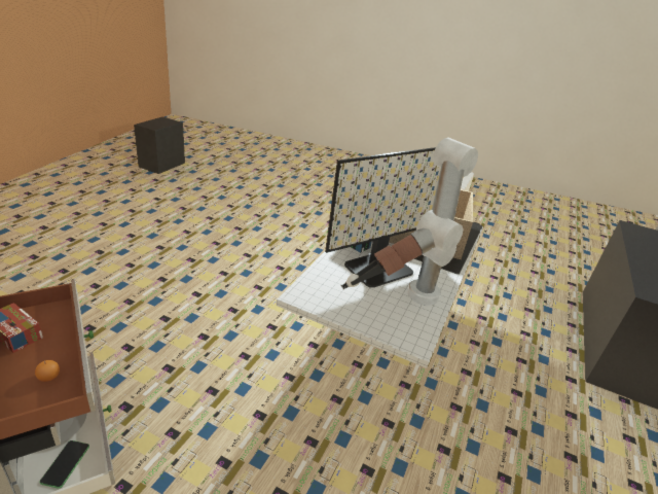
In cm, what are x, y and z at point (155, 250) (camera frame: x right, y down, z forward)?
(-102.6, 2.1, 267.3)

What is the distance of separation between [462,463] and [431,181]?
3.509ft

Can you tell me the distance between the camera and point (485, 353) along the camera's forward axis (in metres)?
2.249

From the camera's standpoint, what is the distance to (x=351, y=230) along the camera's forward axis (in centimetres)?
147.0

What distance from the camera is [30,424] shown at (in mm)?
1209

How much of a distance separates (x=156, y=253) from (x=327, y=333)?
1.153 m

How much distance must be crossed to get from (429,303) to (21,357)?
4.314 ft

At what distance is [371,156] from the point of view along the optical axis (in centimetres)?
136.0

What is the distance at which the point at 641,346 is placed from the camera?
1.969 metres

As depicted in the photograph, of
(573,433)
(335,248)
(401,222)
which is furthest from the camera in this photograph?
(573,433)

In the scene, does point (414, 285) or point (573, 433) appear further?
point (573, 433)

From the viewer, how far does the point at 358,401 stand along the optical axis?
1.904 m

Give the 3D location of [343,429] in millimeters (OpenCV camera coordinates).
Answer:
(59, 720, 1780)

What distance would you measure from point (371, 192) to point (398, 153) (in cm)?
14.7

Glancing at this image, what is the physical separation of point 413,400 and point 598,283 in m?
1.362

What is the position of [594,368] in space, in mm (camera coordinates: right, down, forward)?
(1242, 569, 2108)

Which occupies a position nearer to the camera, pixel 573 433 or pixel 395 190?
pixel 395 190

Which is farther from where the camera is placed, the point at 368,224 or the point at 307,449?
the point at 307,449

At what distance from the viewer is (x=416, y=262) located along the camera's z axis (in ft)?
5.697

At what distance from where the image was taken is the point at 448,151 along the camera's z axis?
4.074ft

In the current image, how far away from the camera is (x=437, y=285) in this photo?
1.560 metres

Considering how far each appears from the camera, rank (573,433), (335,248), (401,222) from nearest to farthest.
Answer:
(335,248) → (401,222) → (573,433)

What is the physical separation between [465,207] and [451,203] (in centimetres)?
82.7
